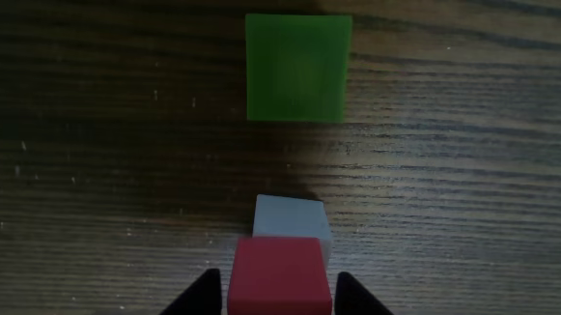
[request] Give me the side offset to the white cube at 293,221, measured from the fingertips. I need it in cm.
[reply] 0.5 centimeters right or so.
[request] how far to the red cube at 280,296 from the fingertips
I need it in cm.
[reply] 2.4 centimeters from the fingertips.
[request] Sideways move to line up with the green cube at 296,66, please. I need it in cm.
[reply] Approximately 0.5 centimeters right.
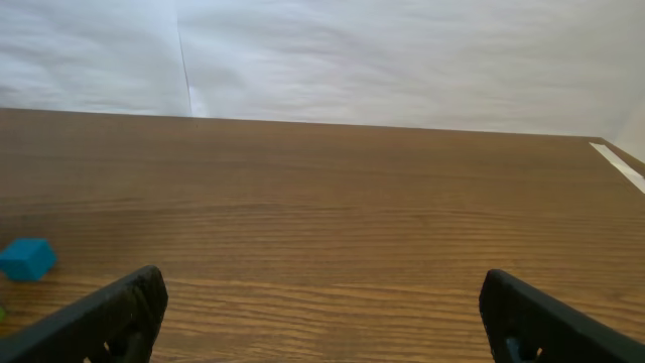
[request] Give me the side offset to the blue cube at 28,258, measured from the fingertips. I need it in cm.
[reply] 26.1 centimeters left or so.
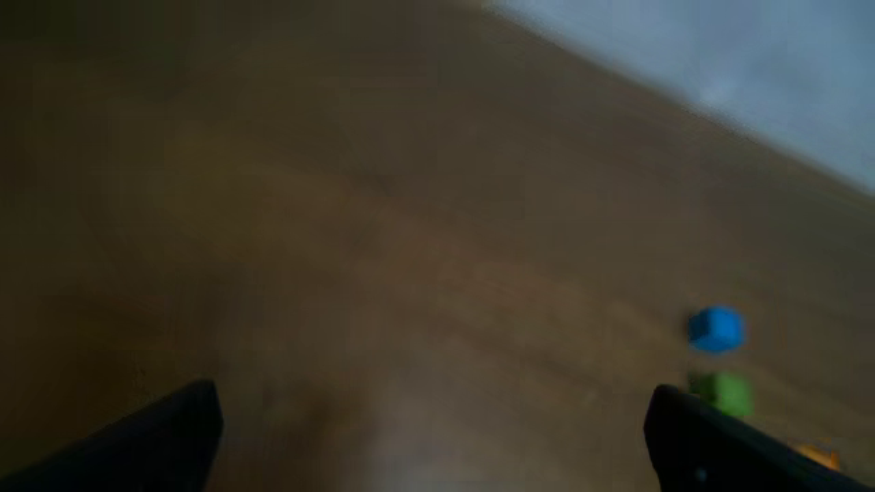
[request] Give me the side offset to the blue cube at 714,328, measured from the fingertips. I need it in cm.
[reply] 21.5 centimeters right or so.
